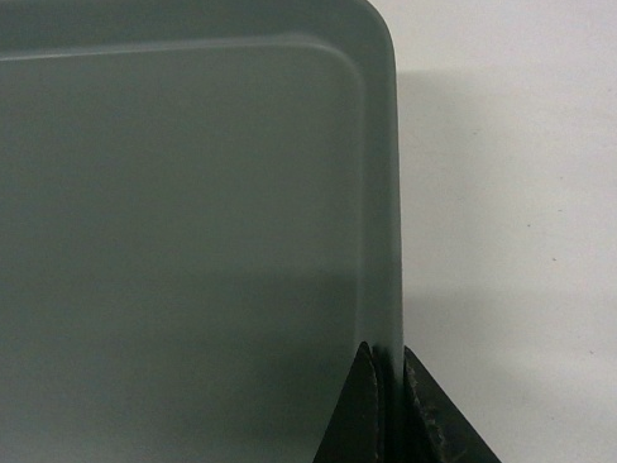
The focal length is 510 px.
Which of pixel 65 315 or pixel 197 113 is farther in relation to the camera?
pixel 197 113

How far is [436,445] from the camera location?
7.1 centimetres

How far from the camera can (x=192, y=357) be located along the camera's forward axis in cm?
11.0

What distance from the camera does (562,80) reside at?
181 mm

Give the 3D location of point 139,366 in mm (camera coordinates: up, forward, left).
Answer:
(-29, 110, 37)

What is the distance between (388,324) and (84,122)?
10.9 cm

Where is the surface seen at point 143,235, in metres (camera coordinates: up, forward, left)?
(-0.001, 0.129, 0.041)

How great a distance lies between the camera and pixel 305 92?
14.7 cm

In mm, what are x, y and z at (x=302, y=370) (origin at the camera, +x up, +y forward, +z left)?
(-29, 107, 1)

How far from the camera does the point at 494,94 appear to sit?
0.181 m

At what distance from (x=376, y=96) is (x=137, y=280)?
78 millimetres

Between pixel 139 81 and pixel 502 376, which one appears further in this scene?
pixel 139 81

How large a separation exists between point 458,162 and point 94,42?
4.80 inches

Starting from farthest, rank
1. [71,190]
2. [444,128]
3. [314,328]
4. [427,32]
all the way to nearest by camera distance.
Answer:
[427,32] → [444,128] → [71,190] → [314,328]

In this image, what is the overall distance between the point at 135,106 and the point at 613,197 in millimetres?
147

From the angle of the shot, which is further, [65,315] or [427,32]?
[427,32]

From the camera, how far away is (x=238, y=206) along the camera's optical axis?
12.9 cm

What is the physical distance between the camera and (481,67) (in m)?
0.189

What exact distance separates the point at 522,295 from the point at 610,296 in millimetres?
24

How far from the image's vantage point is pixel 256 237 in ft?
0.408

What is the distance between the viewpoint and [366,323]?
0.112 meters

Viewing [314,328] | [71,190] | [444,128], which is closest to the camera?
[314,328]

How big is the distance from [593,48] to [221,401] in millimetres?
182
